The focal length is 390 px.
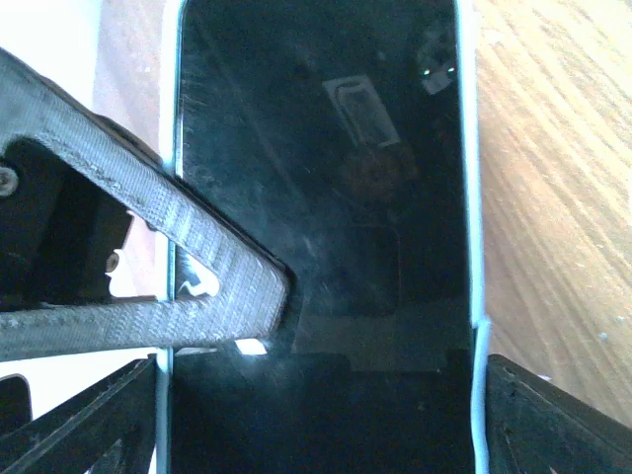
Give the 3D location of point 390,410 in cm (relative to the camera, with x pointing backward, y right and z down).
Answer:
(-9.0, 1.8, 4.0)

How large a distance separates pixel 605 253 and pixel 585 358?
4.2 centimetres

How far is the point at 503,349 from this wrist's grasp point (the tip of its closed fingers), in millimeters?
110

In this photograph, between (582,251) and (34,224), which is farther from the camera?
(582,251)

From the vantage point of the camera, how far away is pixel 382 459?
0.294 ft

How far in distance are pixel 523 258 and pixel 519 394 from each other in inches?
3.61

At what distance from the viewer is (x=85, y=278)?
0.349 feet

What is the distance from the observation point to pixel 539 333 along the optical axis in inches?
6.09

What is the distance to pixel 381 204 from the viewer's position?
0.096 m

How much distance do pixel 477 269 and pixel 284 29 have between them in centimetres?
8.0

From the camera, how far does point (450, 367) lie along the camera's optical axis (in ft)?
0.296

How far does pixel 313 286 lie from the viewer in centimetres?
9.4

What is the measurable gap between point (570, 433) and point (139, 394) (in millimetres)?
86

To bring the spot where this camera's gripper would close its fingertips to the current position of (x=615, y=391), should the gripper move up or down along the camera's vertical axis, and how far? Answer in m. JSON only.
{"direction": "down", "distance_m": 0.020}

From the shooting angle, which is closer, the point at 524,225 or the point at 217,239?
the point at 217,239

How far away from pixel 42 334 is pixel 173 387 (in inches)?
1.18

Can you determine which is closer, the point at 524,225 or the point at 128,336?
the point at 128,336

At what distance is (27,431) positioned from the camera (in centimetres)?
6.2

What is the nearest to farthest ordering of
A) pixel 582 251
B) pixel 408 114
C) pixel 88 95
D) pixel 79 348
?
1. pixel 79 348
2. pixel 408 114
3. pixel 582 251
4. pixel 88 95

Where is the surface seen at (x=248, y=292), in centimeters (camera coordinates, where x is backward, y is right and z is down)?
(-8.5, -1.4, 1.1)

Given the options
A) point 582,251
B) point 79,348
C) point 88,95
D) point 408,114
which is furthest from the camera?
point 88,95

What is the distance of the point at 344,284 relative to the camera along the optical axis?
0.094 metres

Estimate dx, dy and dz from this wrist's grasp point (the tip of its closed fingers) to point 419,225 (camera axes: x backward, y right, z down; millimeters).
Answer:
(0, 25, -38)

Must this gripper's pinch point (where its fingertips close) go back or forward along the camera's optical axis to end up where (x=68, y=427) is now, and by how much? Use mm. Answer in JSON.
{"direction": "back", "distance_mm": 31}

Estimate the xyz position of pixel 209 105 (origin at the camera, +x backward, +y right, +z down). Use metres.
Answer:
(-0.100, -0.027, -0.035)

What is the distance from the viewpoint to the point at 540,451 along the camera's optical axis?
0.074 metres

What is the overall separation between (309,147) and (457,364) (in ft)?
0.210
